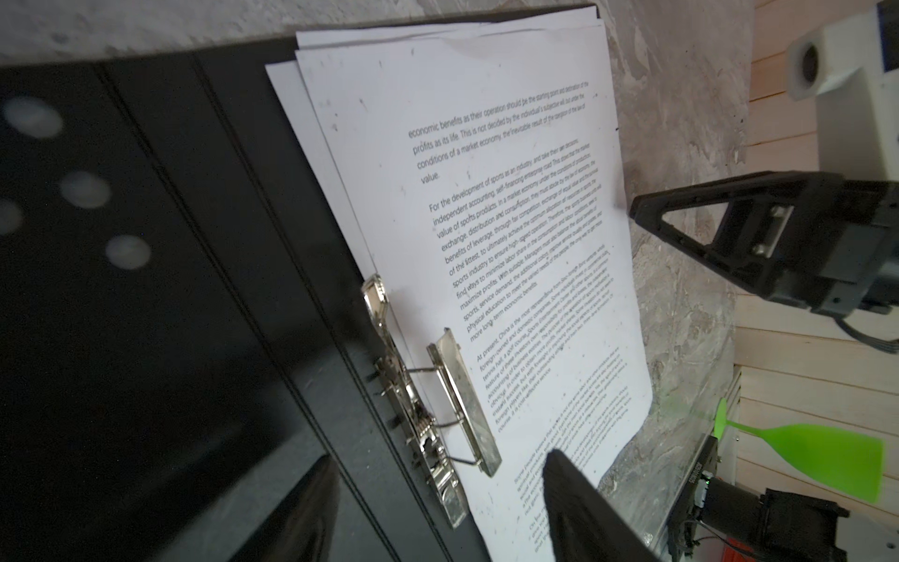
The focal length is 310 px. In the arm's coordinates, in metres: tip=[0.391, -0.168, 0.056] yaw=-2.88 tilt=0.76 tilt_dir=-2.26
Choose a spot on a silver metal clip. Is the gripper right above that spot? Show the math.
Silver metal clip: at (419, 424)
Where the gripper would land: (375, 420)
Error right in the image ≈ 0.018 m
Error up in the image ≈ -0.004 m
Image right, in the arm's axes = (cos(yaw), sin(yaw)) = (cos(-2.88), sin(-2.88)) = (-0.966, -0.259)
Image up, in the arm's axes = (-sin(yaw), cos(yaw)) = (0.259, -0.966)
Move = error right * image right + error up * image up = 0.018 * (-0.966, -0.259) + (-0.004) * (0.259, -0.966) = (-0.018, -0.001) m
Target = tip + move = (0.391, -0.168) + (-0.018, -0.001) = (0.373, -0.169) m
Distance to move = sqrt((-0.018)^2 + (-0.001)^2) = 0.018 m
Lined up (within 0.02 m)? 0.018 < 0.02, so yes
